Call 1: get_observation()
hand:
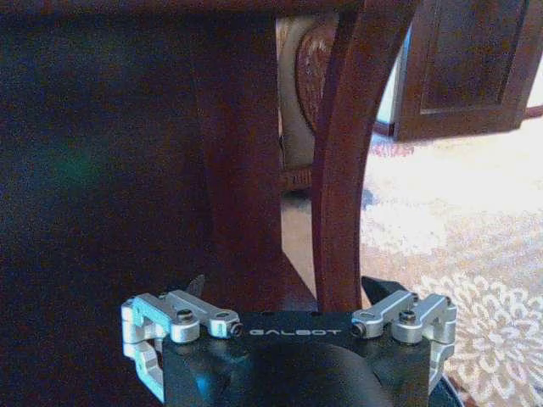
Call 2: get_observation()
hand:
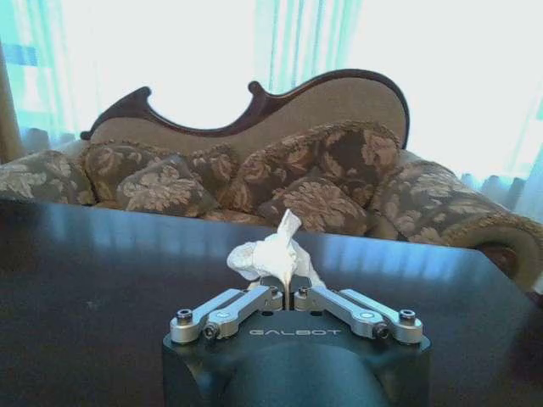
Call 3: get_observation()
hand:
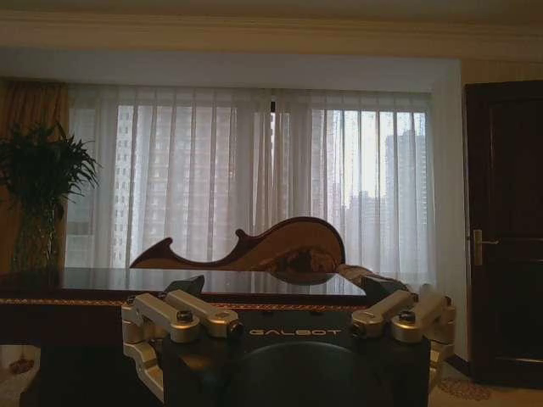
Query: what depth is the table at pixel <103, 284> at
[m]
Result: ~0.96 m
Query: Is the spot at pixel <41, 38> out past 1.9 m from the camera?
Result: yes
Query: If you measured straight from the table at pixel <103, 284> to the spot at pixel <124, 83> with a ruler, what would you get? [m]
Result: ~2.65 m
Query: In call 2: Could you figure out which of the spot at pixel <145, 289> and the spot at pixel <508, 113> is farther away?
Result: the spot at pixel <508, 113>
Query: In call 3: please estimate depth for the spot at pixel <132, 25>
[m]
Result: ~2.42 m
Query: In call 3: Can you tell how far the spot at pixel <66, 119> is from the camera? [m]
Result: ~3.09 m
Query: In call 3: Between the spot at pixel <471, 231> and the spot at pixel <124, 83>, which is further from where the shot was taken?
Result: the spot at pixel <124, 83>
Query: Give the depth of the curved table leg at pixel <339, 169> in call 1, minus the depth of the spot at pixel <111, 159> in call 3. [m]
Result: -2.74 m
